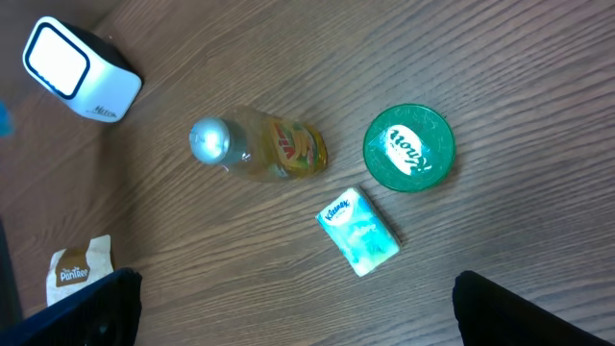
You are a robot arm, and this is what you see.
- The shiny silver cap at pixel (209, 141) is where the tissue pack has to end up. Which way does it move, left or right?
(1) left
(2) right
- (1)
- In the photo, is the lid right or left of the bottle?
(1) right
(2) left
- (1)
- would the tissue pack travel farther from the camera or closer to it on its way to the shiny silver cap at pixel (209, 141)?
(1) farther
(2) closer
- (2)
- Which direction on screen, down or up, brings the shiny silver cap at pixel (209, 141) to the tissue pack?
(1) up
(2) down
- (2)
